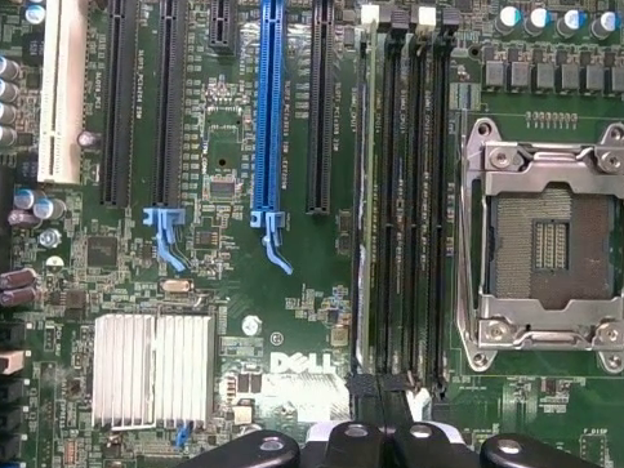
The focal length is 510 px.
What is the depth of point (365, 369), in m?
0.206
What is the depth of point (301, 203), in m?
0.211
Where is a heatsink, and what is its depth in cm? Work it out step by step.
Location: (151, 360)
Endpoints: (92, 371), (212, 374)
Size in pixels = √((212 − 92)² + (374 − 371)²) = 120 px
Real size ≈ 4.6 cm
Distance from the camera = focal length × real size ÷ size in pixels = 510 × 4.6 ÷ 120 = 19.6 cm
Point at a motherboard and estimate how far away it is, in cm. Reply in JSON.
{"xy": [322, 143], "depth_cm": 20.8}
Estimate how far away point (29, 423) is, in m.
0.205
